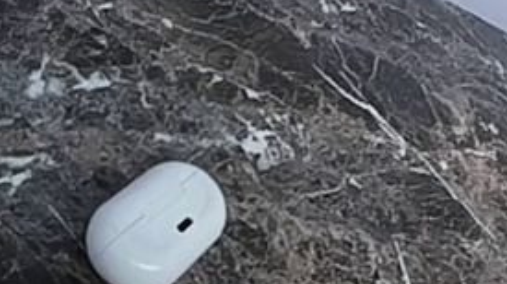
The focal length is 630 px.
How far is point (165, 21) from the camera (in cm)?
34.8
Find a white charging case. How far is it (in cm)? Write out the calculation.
Location: (153, 229)
Edge pixels: (121, 192), (192, 263)
Apparent size = sqrt((192 - 121)**2 + (263 - 192)**2) = 100 px
Real size ~ 3.9 cm
Depth = focal length * real size / apparent size = 630 * 3.9 / 100 = 24.6 cm
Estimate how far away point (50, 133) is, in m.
0.26
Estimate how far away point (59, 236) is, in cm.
23.6
